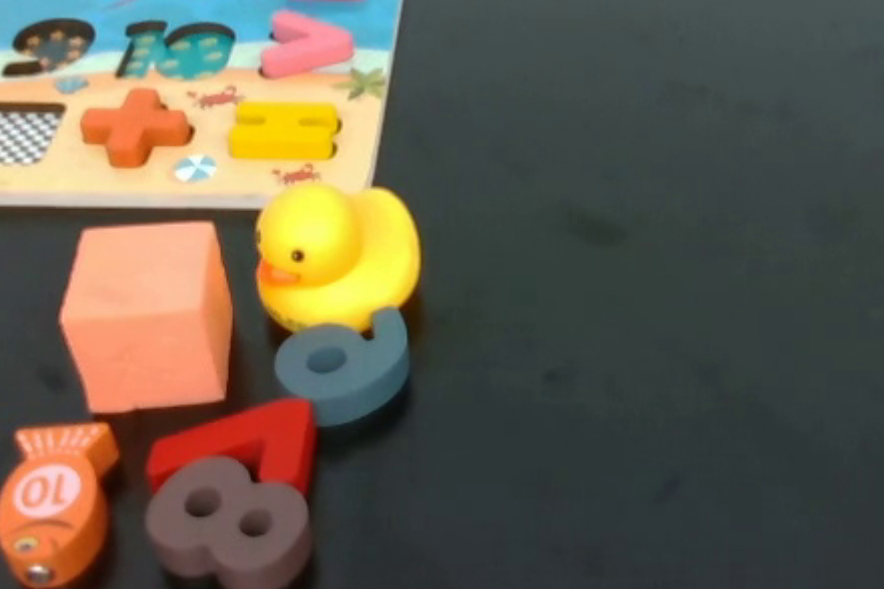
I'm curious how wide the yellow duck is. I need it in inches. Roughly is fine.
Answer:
2 inches.
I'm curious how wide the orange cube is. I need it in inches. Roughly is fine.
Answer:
2 inches.
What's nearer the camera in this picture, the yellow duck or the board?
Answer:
The yellow duck.
